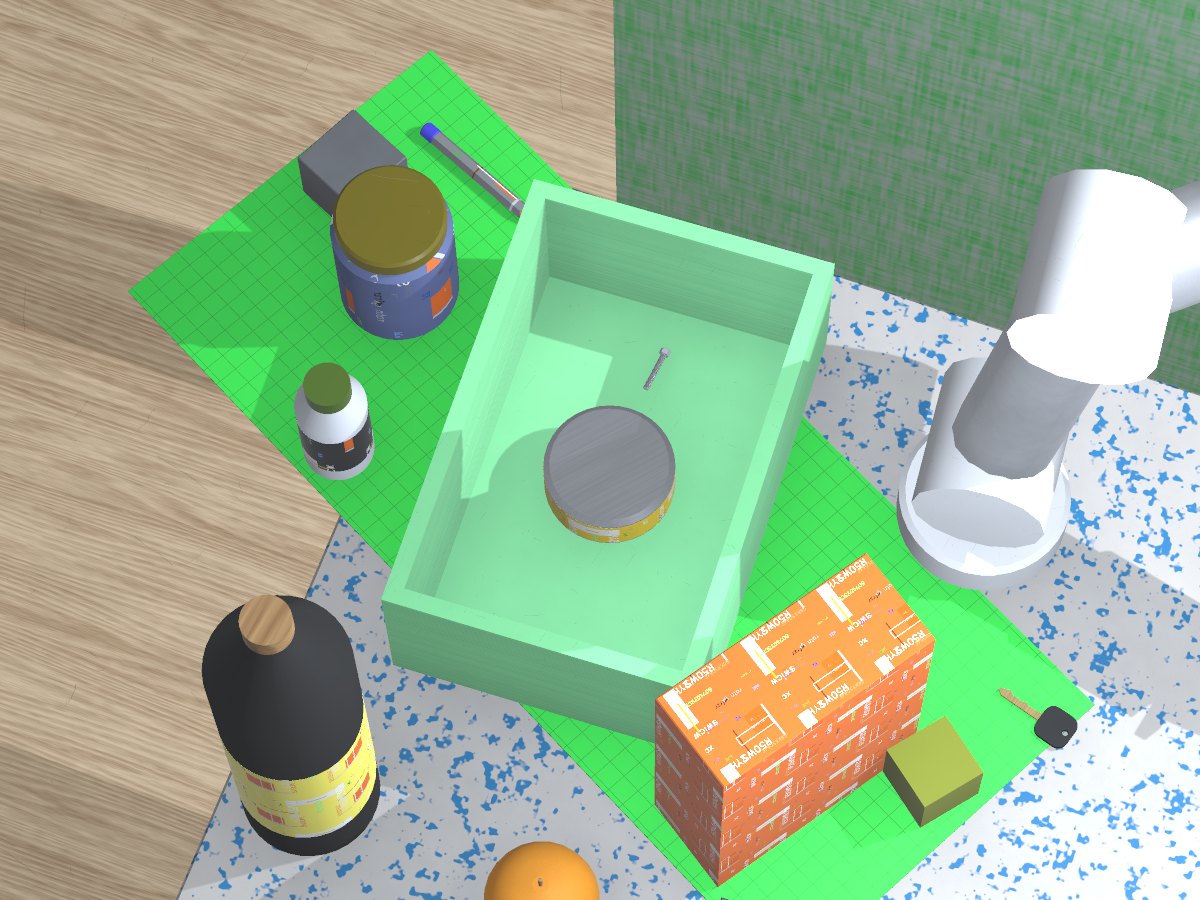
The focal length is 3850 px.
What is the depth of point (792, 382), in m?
2.398
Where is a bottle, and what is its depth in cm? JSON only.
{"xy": [293, 723], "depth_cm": 219.0}
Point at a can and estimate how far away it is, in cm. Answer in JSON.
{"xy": [609, 474], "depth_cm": 246.4}
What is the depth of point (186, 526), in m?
3.457
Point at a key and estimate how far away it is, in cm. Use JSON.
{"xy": [1047, 721], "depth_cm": 243.4}
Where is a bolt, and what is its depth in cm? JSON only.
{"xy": [658, 364], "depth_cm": 252.7}
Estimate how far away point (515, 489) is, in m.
2.499
